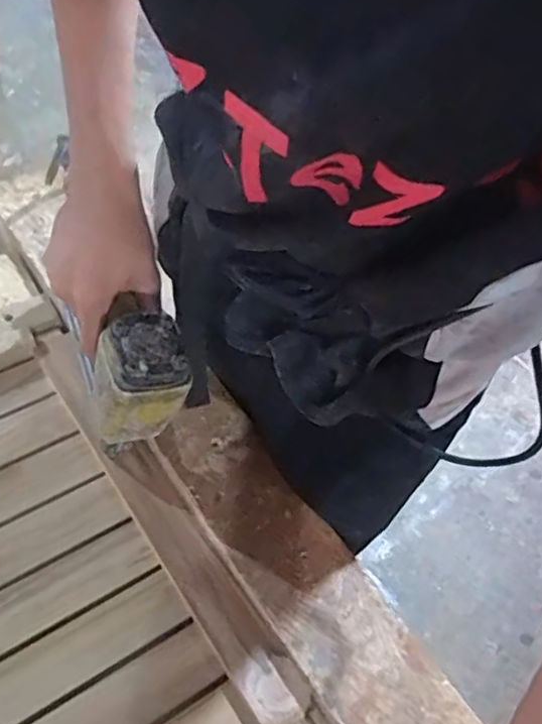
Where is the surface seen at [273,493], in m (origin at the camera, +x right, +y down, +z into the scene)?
(0.000, 0.117, 0.534)

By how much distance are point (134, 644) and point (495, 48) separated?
0.441m

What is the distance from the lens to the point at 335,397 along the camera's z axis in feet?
1.416

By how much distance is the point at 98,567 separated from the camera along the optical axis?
1.594 feet

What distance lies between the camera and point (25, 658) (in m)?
0.432

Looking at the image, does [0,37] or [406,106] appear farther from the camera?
[0,37]

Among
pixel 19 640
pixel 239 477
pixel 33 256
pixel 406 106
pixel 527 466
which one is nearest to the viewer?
pixel 406 106

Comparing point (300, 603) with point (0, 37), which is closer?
point (300, 603)

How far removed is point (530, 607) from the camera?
1.372 m

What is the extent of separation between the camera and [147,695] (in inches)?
16.98

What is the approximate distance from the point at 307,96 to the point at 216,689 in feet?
1.351

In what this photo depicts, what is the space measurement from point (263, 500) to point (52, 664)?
0.708 ft

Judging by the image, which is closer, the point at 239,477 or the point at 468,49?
the point at 468,49

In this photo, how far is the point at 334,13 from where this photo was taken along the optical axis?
192mm

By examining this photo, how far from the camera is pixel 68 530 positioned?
502 mm

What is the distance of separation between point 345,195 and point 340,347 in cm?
14.7

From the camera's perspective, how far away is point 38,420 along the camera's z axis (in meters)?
0.557

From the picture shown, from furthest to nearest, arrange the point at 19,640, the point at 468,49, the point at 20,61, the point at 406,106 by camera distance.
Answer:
the point at 20,61 > the point at 19,640 > the point at 406,106 > the point at 468,49

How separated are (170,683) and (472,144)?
0.413m

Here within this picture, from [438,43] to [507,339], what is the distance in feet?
0.641

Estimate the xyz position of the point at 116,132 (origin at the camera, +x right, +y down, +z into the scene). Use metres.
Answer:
(-0.111, -0.159, 0.437)

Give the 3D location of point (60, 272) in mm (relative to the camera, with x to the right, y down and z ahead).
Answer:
(-153, -63, 434)

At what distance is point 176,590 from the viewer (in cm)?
48.3
